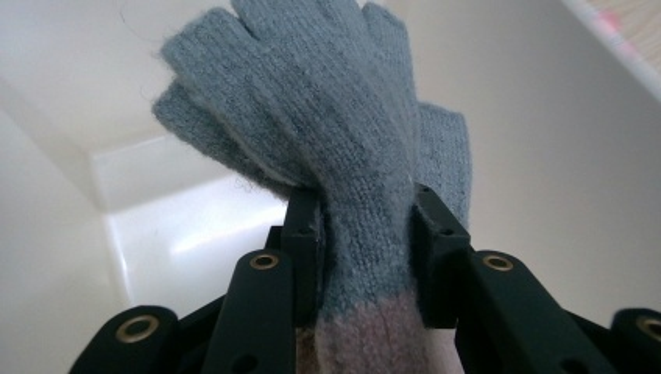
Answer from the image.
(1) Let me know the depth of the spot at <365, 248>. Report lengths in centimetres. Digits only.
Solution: 8.4
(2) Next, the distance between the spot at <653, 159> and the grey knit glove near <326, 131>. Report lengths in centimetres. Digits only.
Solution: 33.7
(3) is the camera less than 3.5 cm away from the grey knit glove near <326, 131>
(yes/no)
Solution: No.
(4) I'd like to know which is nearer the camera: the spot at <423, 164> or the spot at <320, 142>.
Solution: spot at <320, 142>
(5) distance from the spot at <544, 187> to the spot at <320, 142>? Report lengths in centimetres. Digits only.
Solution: 24.0
